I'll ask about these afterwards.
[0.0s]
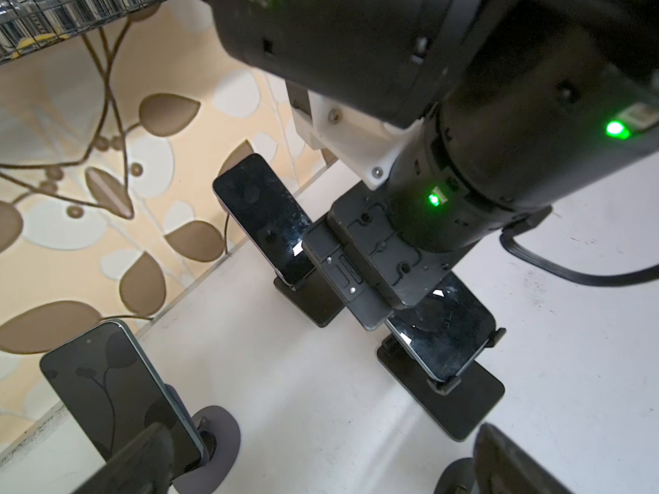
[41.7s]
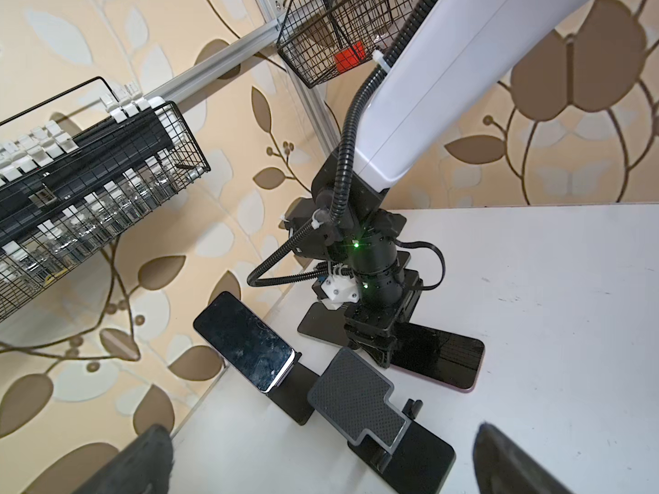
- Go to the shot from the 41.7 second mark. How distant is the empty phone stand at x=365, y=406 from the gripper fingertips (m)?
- 0.23 m
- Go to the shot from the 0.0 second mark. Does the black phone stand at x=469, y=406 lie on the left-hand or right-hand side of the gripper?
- right
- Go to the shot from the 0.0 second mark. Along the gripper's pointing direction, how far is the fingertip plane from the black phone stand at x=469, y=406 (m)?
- 0.14 m
